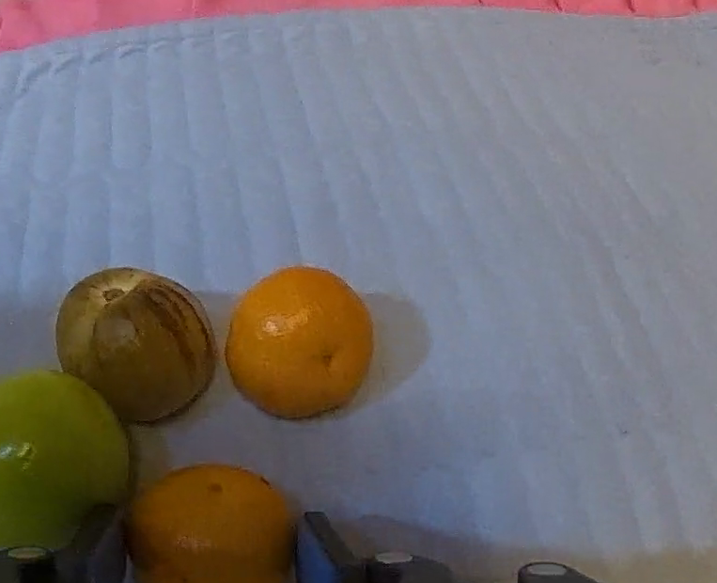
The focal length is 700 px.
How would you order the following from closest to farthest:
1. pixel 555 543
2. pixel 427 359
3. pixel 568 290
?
pixel 555 543, pixel 427 359, pixel 568 290

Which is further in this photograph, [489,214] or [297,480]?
[489,214]

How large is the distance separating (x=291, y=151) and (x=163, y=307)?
0.360 feet

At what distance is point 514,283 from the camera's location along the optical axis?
9.29 inches

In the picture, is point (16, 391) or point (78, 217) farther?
point (78, 217)

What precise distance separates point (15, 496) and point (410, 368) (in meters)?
0.119

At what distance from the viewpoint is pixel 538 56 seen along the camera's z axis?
1.064 feet

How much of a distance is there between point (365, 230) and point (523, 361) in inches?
2.79

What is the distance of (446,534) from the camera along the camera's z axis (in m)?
0.180

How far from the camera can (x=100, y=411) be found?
0.529 ft

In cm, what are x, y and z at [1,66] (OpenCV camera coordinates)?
(-16.8, -11.4, 29.8)

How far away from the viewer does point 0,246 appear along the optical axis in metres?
0.228

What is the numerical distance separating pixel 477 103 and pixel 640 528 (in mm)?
187

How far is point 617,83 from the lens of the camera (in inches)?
12.52

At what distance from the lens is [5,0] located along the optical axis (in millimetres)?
333

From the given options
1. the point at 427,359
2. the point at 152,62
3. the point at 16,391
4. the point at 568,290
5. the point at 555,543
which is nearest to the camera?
the point at 16,391

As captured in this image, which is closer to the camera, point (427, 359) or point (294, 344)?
point (294, 344)

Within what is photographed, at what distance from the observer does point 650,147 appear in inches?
11.44

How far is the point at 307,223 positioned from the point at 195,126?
7.0cm

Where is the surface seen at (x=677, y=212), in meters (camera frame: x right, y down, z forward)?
(0.132, -0.034, 0.267)

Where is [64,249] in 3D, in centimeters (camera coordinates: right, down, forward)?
(-10.2, -1.6, 23.1)

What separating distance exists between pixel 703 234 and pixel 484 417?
0.133 m

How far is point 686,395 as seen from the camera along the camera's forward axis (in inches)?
8.45
